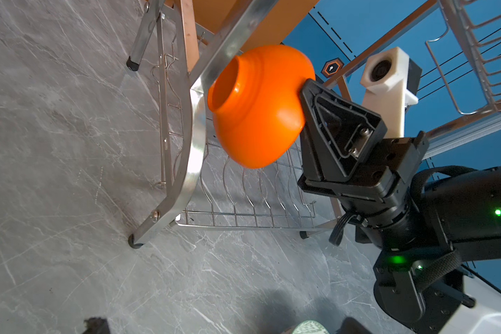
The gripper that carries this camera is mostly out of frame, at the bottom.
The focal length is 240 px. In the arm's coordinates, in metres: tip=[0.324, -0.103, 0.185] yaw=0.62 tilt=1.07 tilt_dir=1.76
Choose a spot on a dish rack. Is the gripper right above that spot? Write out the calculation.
Dish rack: at (219, 196)
Where the gripper would land: (109, 327)
Offset right in the image ≈ 0.122 m
Offset up in the image ≈ 0.160 m
Image right, in the arm's axes = (cos(yaw), sin(yaw)) = (cos(0.62), sin(0.62)) = (0.814, 0.581)
Image up, in the arm's axes = (-sin(yaw), cos(yaw)) = (-0.581, 0.814)
Move = offset right × image right + offset up × image up = 0.122 × (0.814, 0.581) + 0.160 × (-0.581, 0.814) = (0.006, 0.201) m
New position = tip + move = (0.324, -0.103) + (0.006, 0.201) = (0.330, 0.098) m
Distance to move = √(0.006² + 0.201²) = 0.201 m
Lined up (within 0.02 m)? 0.201 ≥ 0.02, so no
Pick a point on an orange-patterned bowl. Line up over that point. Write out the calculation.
Orange-patterned bowl: at (252, 98)
Where the gripper would land: (109, 327)
Offset right in the image ≈ 0.037 m
Offset up in the image ≈ 0.155 m
Image right, in the arm's axes = (cos(yaw), sin(yaw)) = (cos(0.62), sin(0.62)) = (0.814, 0.581)
Image up, in the arm's axes = (-sin(yaw), cos(yaw)) = (-0.581, 0.814)
Move = offset right × image right + offset up × image up = 0.037 × (0.814, 0.581) + 0.155 × (-0.581, 0.814) = (-0.060, 0.148) m
New position = tip + move = (0.324, -0.103) + (-0.060, 0.148) = (0.264, 0.045) m
Distance to move = √((-0.060)² + 0.148²) = 0.160 m
Lined up already (within 0.02 m)? 0.160 ≥ 0.02, so no
